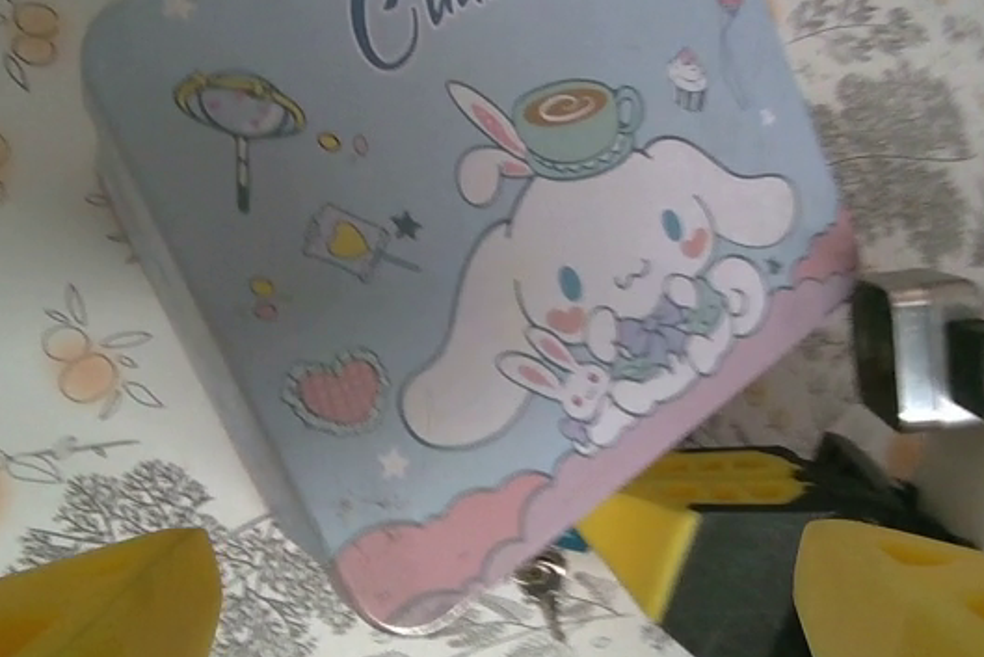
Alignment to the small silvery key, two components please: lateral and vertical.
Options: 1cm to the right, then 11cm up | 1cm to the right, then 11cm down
1cm to the right, then 11cm down
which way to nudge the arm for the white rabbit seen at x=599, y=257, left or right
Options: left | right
right
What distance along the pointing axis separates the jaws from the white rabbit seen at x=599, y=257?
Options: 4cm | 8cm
8cm
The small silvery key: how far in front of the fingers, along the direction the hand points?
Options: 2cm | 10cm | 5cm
10cm
